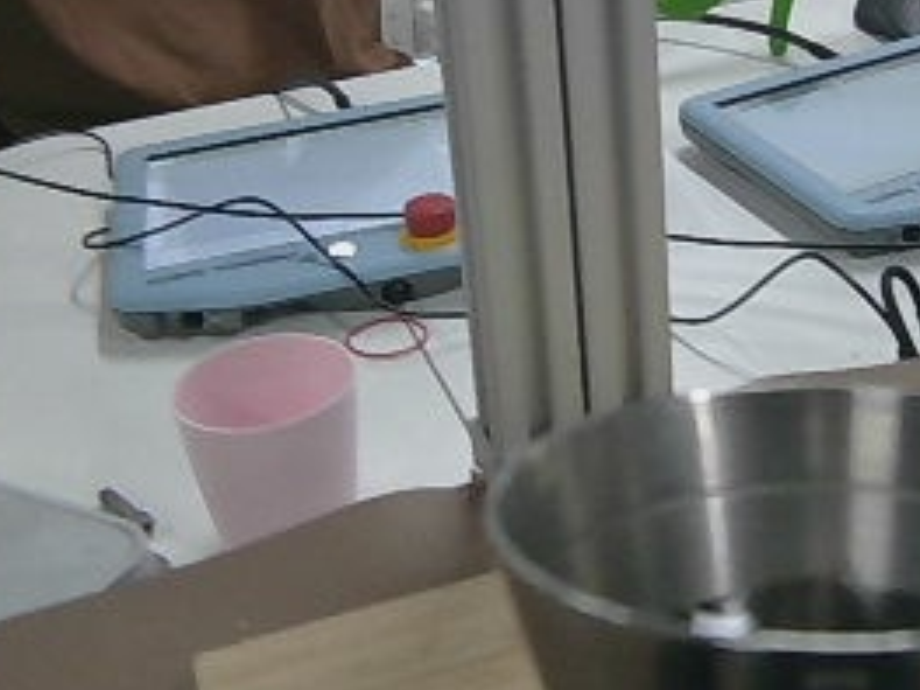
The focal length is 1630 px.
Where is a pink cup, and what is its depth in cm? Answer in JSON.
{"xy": [264, 408], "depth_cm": 69.3}
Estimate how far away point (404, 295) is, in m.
0.883
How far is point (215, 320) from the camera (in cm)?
87.3
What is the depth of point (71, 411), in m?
0.813
